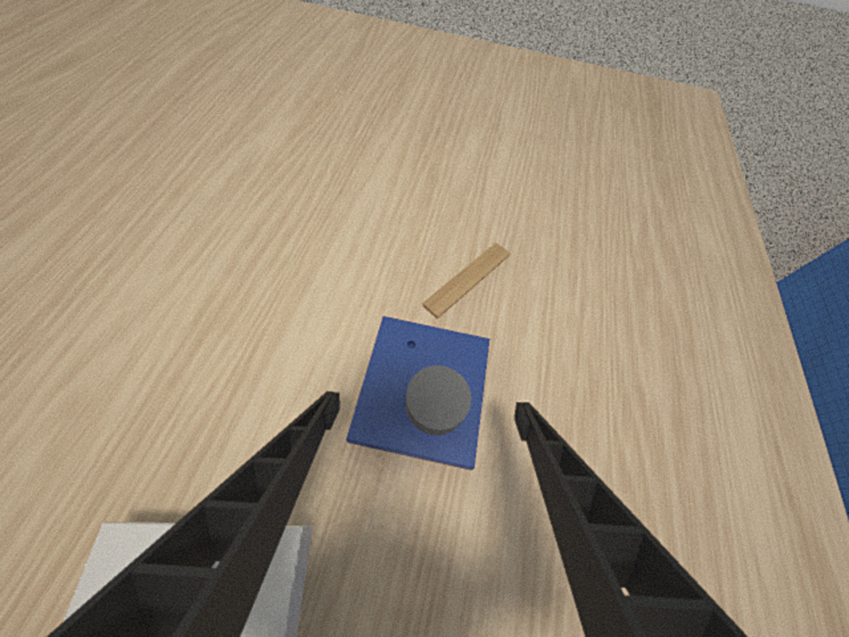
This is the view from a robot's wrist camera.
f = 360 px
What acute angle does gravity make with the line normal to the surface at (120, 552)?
About 0 degrees.
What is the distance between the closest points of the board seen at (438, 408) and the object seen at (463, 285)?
About 0.9 centimeters.
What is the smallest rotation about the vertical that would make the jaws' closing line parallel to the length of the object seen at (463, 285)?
About 49 degrees.
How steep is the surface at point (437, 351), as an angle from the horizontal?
About 0 degrees.
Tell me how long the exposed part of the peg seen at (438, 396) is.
About 1.3 centimeters.
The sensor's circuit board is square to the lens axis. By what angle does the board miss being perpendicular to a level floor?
About 60 degrees.
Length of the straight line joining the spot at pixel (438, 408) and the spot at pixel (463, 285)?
About 8.6 centimeters.
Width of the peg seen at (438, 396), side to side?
About 3.1 centimeters.
